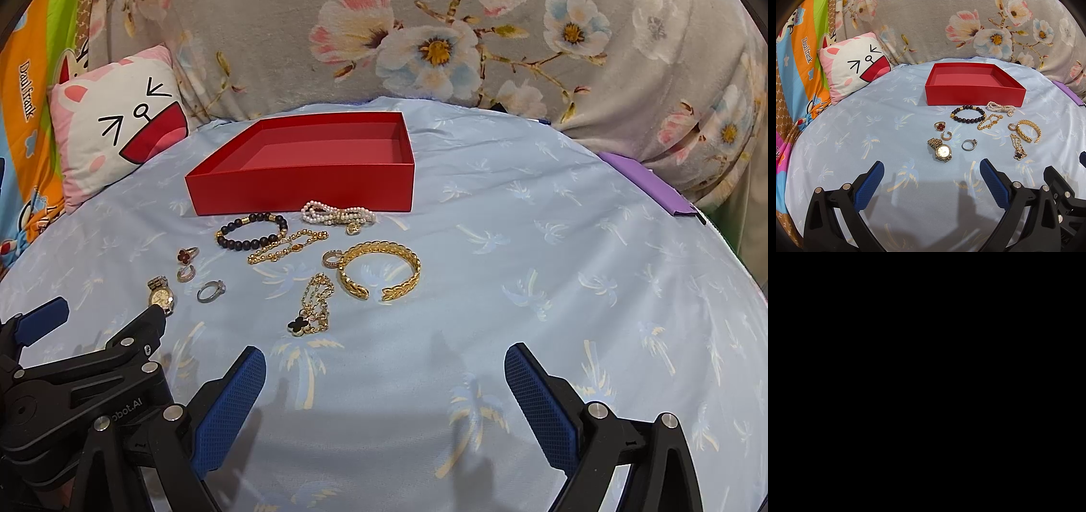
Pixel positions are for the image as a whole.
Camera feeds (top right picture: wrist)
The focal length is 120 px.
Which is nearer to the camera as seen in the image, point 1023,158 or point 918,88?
point 1023,158

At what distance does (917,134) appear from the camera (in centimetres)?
20.6

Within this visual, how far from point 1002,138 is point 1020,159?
5.0cm

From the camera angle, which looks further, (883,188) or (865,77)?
(865,77)

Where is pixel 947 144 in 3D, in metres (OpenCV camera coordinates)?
(0.026, 0.028, 0.183)

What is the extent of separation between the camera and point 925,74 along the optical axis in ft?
1.471

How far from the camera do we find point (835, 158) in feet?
0.576

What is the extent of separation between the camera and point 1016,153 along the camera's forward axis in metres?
0.146

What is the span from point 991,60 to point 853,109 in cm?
59.8

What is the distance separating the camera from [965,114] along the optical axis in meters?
0.234

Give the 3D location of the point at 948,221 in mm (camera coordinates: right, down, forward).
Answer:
(19, 104, 99)

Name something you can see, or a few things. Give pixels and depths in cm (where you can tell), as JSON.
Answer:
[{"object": "dark bead bracelet", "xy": [968, 117]}, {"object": "silver ring", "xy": [968, 145]}, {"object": "gold chain", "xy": [989, 122]}, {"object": "pearl strand", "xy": [1000, 107]}, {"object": "gold cuff bangle", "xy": [1028, 130]}, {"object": "cat-face pillow", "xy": [853, 65], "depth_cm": 39.8}]

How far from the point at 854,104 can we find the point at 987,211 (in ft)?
1.450

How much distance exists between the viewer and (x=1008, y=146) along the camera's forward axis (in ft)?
0.524

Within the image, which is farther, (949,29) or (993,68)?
(949,29)

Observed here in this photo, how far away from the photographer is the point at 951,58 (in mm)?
567

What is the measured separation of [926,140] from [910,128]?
0.149 feet

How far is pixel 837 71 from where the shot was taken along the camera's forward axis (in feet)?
1.173
